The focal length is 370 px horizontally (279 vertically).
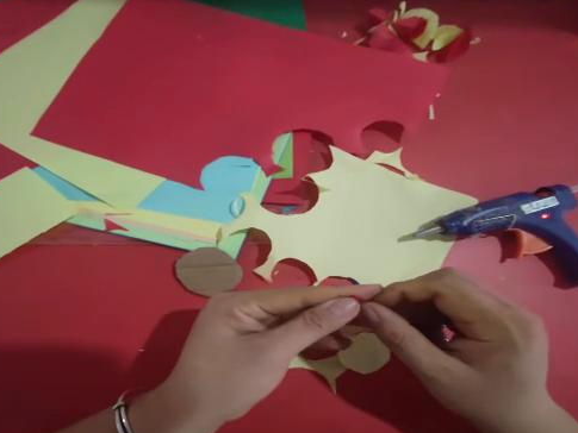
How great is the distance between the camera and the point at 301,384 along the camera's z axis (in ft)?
0.84

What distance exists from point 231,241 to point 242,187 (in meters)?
0.06

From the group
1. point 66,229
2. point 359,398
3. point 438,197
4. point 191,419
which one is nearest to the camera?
point 191,419

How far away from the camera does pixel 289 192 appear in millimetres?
319

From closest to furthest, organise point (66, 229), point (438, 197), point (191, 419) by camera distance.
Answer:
1. point (191, 419)
2. point (66, 229)
3. point (438, 197)

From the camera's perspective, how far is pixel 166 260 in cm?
29.0

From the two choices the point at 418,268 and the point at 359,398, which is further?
the point at 418,268

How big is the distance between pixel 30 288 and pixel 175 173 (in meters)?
0.17

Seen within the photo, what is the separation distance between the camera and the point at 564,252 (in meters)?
0.31

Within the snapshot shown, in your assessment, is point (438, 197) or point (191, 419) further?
point (438, 197)

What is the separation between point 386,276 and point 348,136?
0.16 m

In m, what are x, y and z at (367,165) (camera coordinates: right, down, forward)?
(0.063, -0.053, 0.334)

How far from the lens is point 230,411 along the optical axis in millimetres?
174

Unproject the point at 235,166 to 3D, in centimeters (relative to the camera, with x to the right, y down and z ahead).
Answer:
(-4.6, -5.4, 32.2)

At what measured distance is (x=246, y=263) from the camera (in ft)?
0.97

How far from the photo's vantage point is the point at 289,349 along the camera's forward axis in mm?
184

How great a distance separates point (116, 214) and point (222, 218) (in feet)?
0.29

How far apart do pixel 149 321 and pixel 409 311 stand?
190 millimetres

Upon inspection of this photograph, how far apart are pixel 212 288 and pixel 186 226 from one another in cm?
7.0

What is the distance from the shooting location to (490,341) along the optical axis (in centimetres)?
18.5

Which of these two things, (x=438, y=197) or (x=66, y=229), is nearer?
(x=66, y=229)

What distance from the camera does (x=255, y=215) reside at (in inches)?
11.74

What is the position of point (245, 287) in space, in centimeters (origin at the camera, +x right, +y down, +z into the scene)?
(-3.5, 7.4, 28.6)
